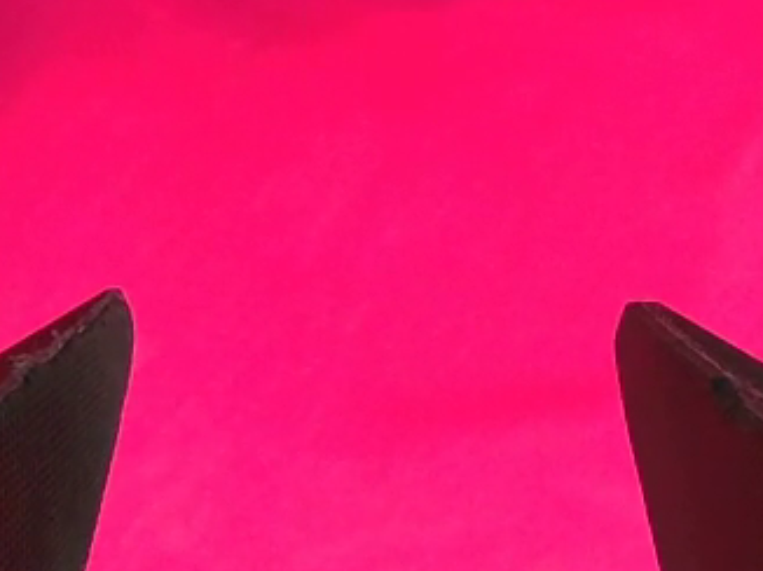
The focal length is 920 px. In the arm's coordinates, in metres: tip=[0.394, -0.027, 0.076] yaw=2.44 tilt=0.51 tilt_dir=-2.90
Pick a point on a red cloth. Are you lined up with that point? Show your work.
Red cloth: at (401, 106)
Spot straight below the gripper: (296, 165)
Error right in the picture ≈ 0.024 m
Error up in the picture ≈ 0.011 m
Picture right, in the arm's axes = (cos(yaw), sin(yaw)) = (cos(2.44), sin(2.44)) = (-0.764, 0.645)
Picture up, in the arm's axes = (-sin(yaw), cos(yaw)) = (-0.645, -0.764)
Move = error right × picture right + error up × picture up = 0.024 × (-0.764, 0.645) + 0.011 × (-0.645, -0.764) = (-0.025, 0.007) m
Target = tip + move = (0.394, -0.027) + (-0.025, 0.007) = (0.369, -0.020) m
Distance to move = √((-0.025)² + 0.007²) = 0.026 m
Lined up (within 0.02 m)? 0.026 ≥ 0.02, so no
